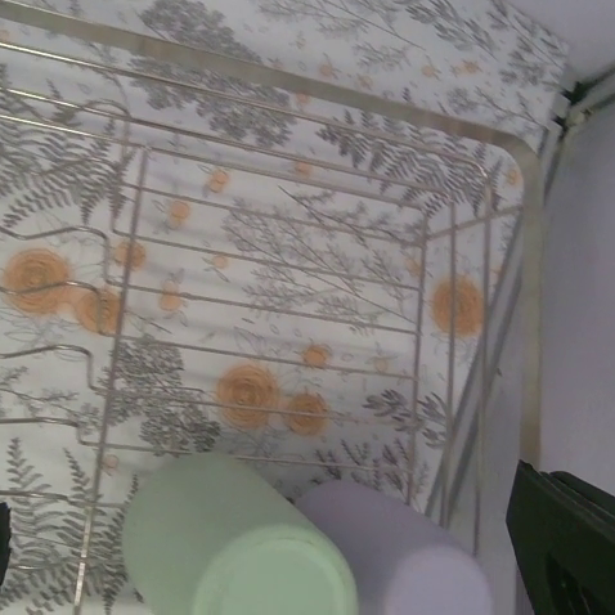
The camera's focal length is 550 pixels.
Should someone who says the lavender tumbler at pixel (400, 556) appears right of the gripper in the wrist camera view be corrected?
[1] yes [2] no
2

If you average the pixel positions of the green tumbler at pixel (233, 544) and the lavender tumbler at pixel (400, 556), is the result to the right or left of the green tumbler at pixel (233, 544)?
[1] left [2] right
2

